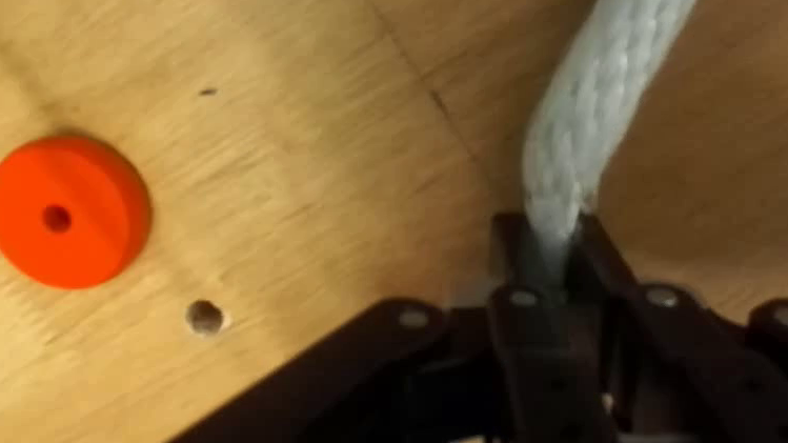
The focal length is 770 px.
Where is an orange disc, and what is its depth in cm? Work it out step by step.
Position in the image: (68, 206)
Edge pixels: (68, 136), (68, 287)
Span in pixels = 287 − 136 = 151 px
Actual span ≈ 3.7 cm
Distance = focal length × actual span ÷ span in pixels = 770 × 3.7 ÷ 151 = 18.9 cm
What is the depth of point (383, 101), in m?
0.172
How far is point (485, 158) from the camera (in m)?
0.173
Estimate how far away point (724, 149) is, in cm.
16.5
